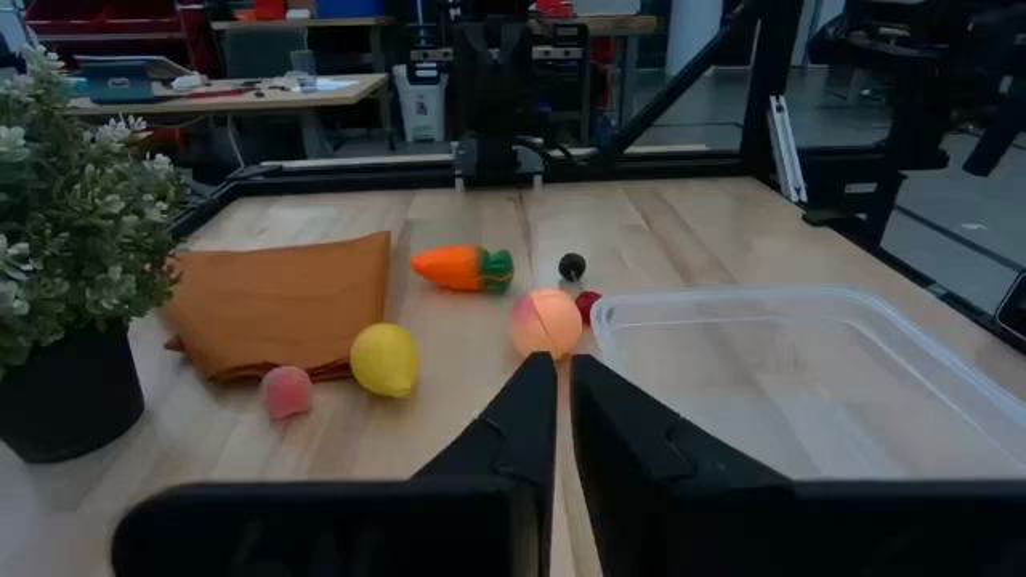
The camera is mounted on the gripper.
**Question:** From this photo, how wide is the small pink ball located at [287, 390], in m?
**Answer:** About 0.029 m.

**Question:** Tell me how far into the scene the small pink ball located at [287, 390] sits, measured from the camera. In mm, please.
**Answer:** About 323 mm.

